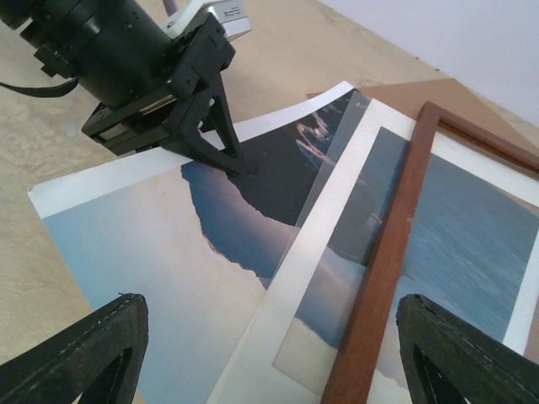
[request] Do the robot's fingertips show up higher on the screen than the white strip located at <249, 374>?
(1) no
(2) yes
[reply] 2
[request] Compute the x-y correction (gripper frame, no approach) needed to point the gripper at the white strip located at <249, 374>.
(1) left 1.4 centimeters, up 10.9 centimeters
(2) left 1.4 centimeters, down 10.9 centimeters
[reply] 2
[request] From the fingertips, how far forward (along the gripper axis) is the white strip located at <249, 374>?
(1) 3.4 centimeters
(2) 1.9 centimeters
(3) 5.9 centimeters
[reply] 3
